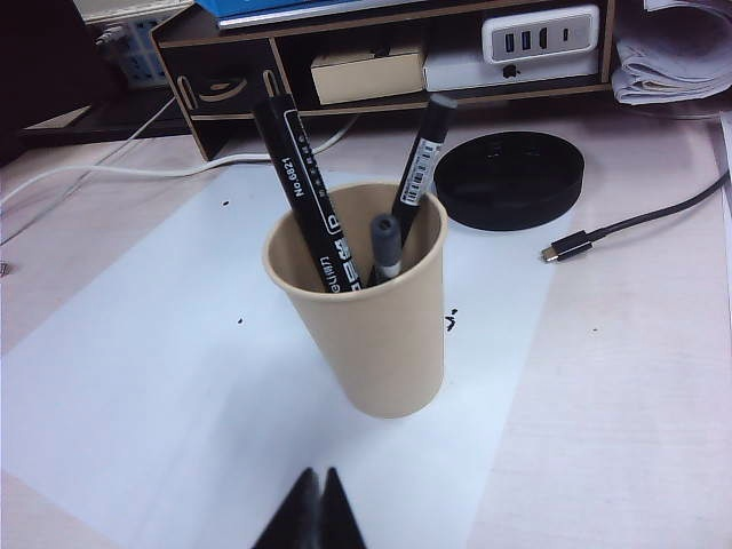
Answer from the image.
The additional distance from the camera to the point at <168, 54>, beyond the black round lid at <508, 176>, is 61 mm.
